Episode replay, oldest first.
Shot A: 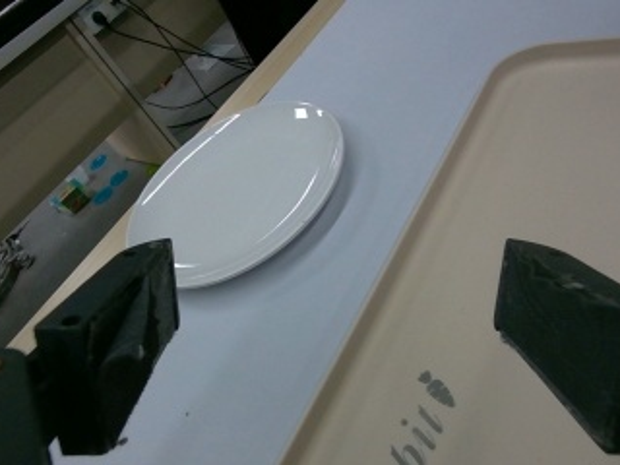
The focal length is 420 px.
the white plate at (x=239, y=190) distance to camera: 35.7 cm
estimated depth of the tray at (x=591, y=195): 22.5 cm
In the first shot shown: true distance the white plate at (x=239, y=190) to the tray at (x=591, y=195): 24.9 cm
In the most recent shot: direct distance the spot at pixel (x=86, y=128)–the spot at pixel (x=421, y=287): 149.9 cm
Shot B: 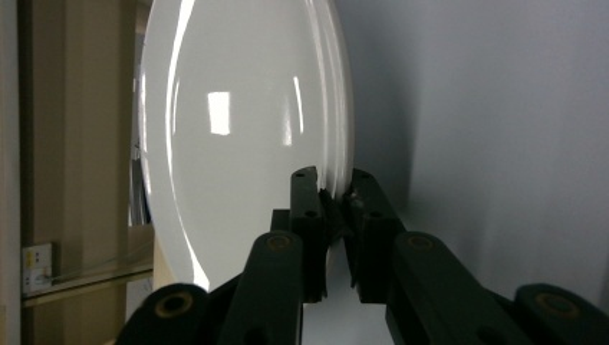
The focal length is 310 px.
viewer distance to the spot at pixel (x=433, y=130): 10.1 cm
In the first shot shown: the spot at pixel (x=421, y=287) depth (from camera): 23.1 cm
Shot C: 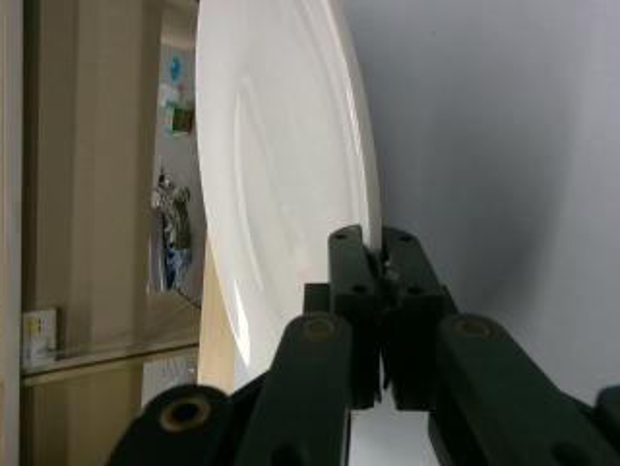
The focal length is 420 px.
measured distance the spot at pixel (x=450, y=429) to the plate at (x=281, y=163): 14.9 cm
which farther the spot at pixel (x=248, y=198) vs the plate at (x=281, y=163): the spot at pixel (x=248, y=198)
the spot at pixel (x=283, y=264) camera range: 20.7 cm
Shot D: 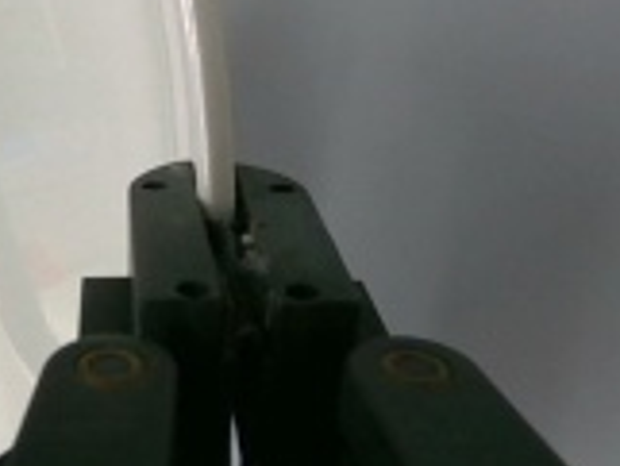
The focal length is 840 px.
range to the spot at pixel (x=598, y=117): 16.9 cm
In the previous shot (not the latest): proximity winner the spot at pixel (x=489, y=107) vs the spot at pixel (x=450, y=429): the spot at pixel (x=450, y=429)
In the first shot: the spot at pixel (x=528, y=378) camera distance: 18.3 cm
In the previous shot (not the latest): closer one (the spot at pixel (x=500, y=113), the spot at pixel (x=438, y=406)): the spot at pixel (x=438, y=406)
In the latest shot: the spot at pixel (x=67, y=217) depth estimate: 19.2 cm
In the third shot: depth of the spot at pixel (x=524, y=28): 12.6 cm
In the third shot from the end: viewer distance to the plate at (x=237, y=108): 17.5 cm
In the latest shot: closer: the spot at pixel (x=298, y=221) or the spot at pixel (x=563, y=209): the spot at pixel (x=298, y=221)
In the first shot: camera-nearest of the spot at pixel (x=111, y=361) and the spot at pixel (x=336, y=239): the spot at pixel (x=111, y=361)
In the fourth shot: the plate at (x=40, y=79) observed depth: 18.9 cm
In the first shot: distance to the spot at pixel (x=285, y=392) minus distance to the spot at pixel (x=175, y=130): -166.8 cm
